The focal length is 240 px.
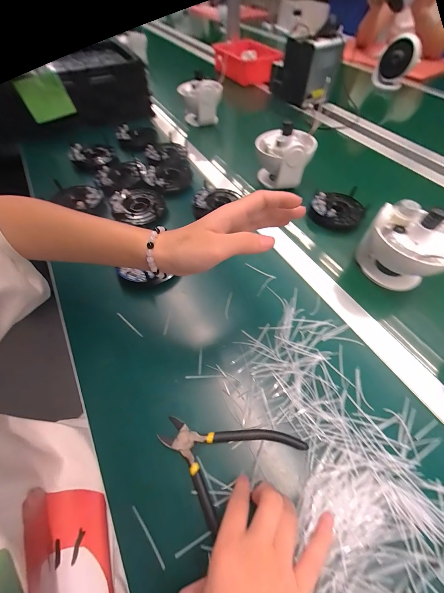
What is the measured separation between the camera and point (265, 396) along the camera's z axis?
0.284 metres

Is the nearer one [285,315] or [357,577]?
[357,577]

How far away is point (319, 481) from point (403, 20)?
195.0cm

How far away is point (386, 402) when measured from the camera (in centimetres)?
28.2

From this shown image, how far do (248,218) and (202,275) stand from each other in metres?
0.171

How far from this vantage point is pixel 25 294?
0.243 metres

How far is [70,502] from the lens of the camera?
0.273 m

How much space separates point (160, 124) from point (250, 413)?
0.830 meters

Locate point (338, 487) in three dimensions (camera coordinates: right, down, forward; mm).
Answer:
(114, 187, 235)

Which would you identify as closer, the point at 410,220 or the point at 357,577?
the point at 357,577

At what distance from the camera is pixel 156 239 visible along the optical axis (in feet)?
0.665

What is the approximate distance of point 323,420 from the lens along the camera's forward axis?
270 millimetres

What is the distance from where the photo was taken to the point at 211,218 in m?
0.199

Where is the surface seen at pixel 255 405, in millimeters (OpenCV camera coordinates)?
(39, 128, 280)

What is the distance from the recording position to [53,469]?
0.284m

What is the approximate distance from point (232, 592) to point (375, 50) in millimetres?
2020

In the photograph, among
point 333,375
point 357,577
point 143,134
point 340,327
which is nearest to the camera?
point 357,577

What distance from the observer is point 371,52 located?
1.267 meters

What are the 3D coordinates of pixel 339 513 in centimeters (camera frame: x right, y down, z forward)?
(11.0, 20.3, 22.5)

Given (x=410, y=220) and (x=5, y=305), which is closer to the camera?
(x=5, y=305)

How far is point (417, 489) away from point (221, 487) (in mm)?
195

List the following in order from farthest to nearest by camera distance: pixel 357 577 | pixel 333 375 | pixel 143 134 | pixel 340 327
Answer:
1. pixel 143 134
2. pixel 340 327
3. pixel 333 375
4. pixel 357 577

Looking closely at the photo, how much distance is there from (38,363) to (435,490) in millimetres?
497
